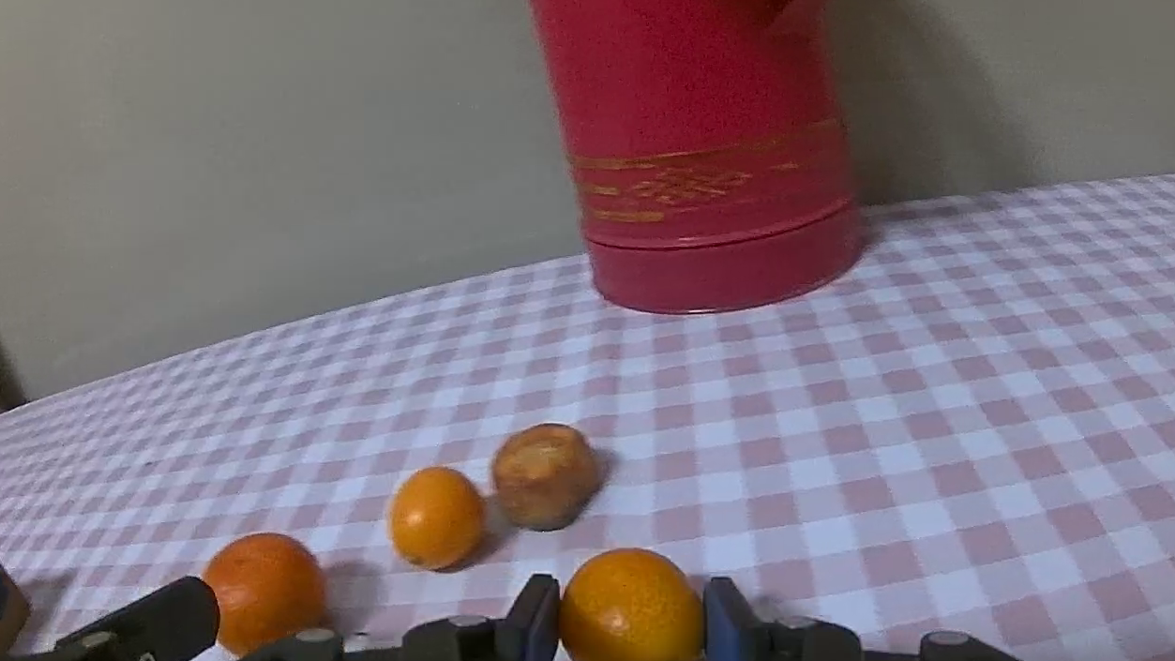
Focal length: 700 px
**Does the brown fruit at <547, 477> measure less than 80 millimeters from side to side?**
yes

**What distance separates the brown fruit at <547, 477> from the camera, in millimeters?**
214 millimeters

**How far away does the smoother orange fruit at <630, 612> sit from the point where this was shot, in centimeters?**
12.9 centimeters

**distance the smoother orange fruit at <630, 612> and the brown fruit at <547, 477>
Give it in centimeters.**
9.0 centimeters

